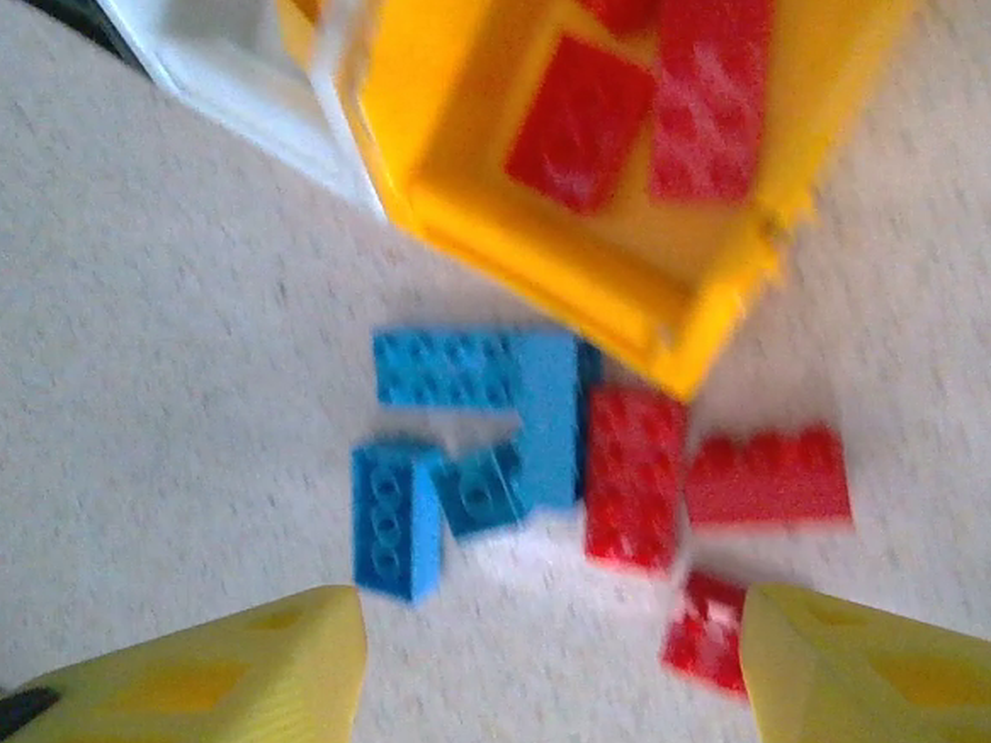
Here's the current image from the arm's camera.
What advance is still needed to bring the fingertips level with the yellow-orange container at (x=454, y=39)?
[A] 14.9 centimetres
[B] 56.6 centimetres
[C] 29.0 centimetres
A
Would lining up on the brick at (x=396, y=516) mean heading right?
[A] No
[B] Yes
A
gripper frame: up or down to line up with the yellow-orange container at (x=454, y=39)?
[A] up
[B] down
A
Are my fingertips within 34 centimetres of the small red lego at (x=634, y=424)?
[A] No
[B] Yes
B
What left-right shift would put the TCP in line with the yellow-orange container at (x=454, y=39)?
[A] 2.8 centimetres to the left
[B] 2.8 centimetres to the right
A
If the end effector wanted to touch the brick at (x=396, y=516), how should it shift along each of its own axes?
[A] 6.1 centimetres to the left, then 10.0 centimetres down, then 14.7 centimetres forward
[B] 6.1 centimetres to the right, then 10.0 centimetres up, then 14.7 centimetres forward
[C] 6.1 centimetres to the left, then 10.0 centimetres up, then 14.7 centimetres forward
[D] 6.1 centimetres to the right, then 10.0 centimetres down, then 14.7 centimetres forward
A
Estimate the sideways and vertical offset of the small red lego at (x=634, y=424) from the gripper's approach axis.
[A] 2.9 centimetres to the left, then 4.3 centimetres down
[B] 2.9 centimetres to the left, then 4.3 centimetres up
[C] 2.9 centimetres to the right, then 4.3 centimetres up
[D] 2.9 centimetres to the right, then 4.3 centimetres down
D
